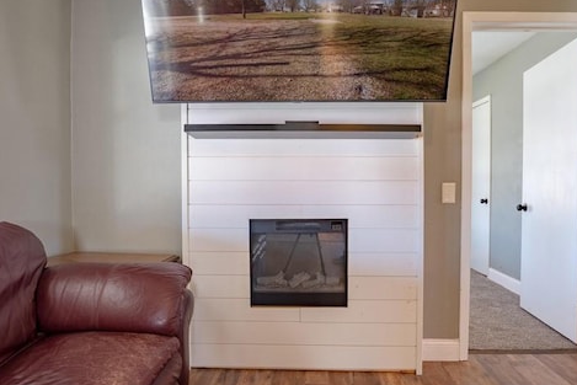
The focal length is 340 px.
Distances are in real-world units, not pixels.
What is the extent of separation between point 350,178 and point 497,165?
268 cm

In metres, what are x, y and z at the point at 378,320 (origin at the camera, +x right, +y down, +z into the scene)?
(0.55, 0.76, 2.14)

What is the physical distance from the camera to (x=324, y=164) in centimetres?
210

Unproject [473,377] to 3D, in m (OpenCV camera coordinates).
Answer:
(1.09, 1.08, 2.10)

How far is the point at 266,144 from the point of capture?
2.11m

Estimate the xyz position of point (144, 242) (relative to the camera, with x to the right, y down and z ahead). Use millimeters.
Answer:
(-948, 322, 2328)

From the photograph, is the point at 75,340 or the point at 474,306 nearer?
the point at 75,340

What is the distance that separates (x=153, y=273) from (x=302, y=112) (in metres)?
1.20

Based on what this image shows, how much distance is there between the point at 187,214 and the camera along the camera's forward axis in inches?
85.2

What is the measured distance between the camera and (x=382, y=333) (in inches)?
84.5

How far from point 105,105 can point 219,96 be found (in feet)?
2.92

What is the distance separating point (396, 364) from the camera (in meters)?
2.14

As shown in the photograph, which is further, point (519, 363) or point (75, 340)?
point (519, 363)

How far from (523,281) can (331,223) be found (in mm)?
2150

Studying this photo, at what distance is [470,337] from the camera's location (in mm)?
2576

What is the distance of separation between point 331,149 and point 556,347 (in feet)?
6.86

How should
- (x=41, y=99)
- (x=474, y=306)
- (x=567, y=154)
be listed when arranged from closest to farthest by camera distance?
(x=41, y=99)
(x=567, y=154)
(x=474, y=306)

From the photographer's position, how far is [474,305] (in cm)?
322

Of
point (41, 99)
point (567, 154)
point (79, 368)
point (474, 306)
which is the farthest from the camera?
point (474, 306)

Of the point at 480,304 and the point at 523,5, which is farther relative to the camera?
the point at 480,304

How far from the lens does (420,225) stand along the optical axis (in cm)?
208

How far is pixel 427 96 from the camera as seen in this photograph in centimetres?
187

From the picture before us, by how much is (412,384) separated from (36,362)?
1830mm
